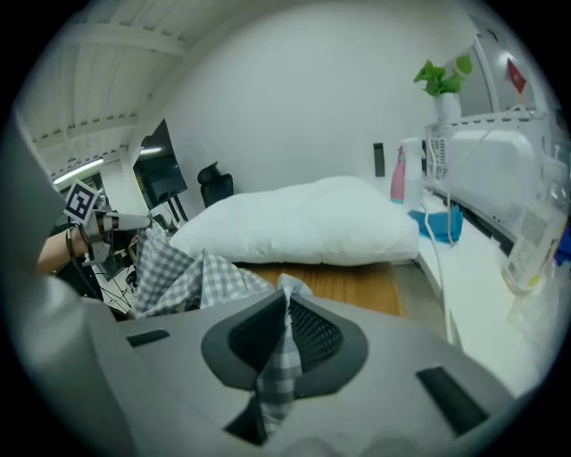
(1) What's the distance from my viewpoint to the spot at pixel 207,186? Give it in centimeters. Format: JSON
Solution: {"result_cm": 125.7}
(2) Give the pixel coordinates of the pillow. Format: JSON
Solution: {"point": [303, 218]}
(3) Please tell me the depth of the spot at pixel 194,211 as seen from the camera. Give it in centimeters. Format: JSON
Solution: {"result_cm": 171.8}
